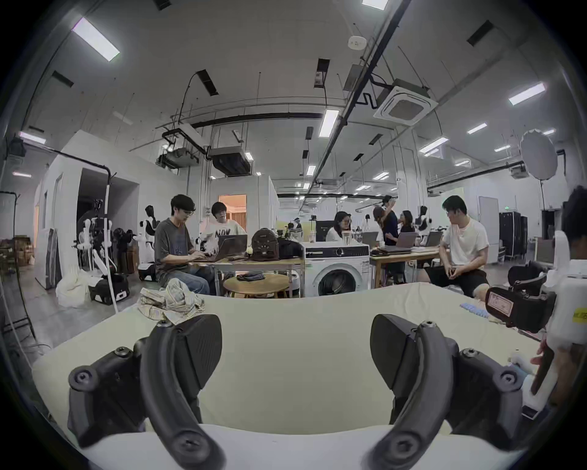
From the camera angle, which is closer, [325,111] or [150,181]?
[325,111]

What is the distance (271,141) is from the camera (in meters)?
7.03

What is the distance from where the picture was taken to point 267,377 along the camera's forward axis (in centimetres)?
38.0

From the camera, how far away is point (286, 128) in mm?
6150

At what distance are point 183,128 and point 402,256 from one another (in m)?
4.69

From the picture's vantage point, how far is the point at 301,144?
7.36 m

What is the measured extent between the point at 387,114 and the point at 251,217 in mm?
5247

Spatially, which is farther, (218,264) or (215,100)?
(215,100)

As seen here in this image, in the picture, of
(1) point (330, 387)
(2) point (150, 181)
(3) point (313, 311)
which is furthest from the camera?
(2) point (150, 181)

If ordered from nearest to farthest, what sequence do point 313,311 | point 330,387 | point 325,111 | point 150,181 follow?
point 330,387, point 313,311, point 325,111, point 150,181

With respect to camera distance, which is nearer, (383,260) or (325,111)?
(383,260)

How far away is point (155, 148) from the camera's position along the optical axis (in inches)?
165.44

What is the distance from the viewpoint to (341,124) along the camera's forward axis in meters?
3.69

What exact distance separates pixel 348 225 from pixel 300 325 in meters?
1.75

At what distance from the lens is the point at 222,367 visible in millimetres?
396

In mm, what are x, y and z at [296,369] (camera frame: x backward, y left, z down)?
(-418, -8, 396)

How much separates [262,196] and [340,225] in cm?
454.9

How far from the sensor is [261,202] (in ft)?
20.46

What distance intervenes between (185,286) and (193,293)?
56 mm

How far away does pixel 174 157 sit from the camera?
4246 millimetres

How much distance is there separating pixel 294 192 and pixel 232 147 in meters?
4.11

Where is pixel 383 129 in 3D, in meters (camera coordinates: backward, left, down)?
(-5.746, -3.737, -4.416)

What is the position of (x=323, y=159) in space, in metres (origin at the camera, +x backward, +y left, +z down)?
(-6.065, -1.125, -2.843)
